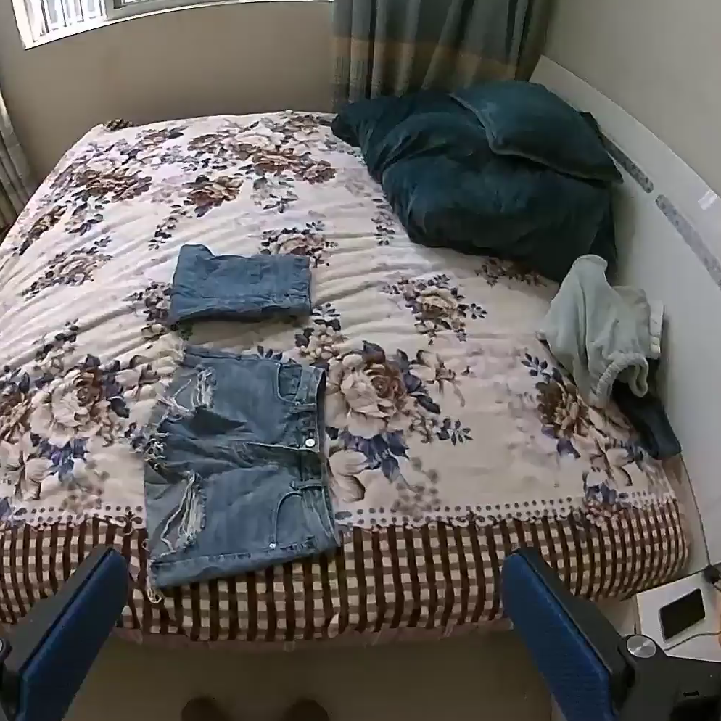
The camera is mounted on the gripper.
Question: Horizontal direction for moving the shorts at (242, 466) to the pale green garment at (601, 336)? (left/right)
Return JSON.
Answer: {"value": "right"}

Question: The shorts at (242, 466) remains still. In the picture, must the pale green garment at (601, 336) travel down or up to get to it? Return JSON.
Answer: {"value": "down"}

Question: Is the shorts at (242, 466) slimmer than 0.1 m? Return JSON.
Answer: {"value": false}

